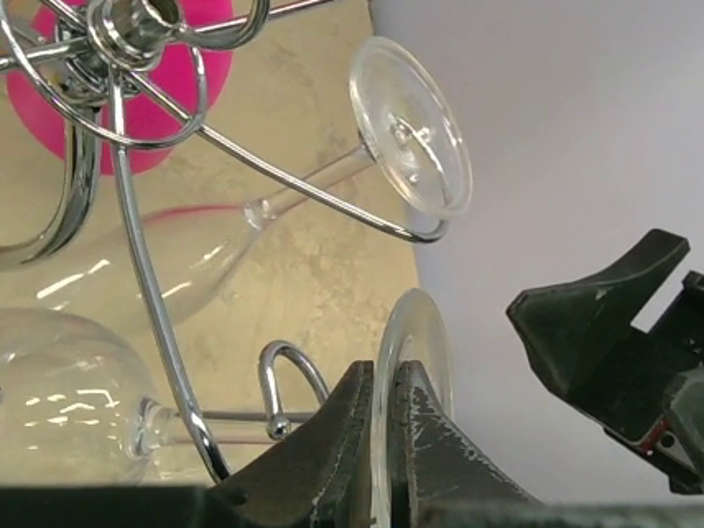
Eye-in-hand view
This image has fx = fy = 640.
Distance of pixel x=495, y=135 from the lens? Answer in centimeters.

Depth: 87.0 cm.

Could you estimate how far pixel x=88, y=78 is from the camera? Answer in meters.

Estimated at 0.162 m.

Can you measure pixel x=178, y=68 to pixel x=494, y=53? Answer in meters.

It comes to 0.703 m.

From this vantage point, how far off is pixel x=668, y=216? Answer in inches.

About 28.7 in.

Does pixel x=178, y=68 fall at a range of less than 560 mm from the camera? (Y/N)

Y.

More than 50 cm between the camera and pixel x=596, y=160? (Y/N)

Y.

